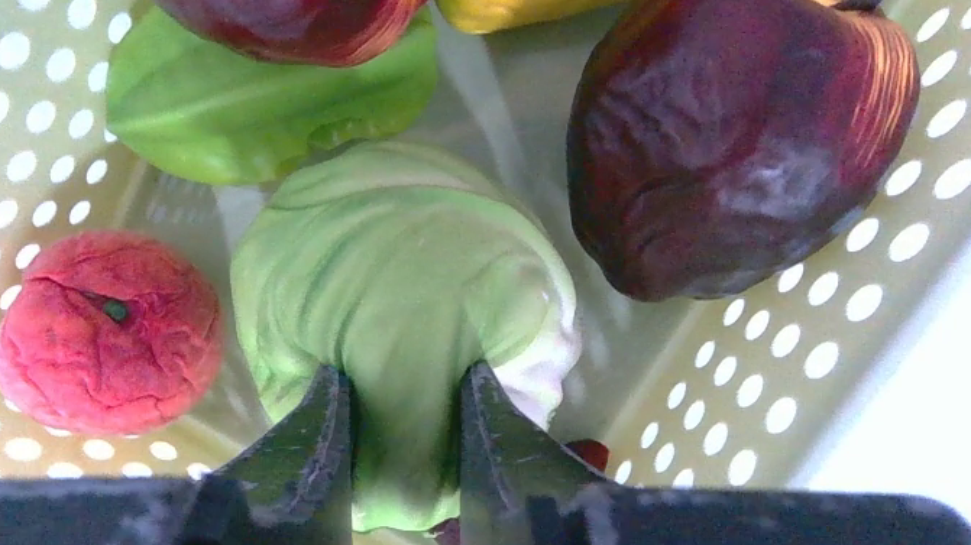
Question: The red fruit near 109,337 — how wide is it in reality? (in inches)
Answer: 2.2

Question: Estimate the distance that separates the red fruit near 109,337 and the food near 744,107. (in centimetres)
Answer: 16.5

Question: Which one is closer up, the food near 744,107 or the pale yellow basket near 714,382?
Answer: food

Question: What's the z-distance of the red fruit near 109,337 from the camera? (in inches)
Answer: 6.6

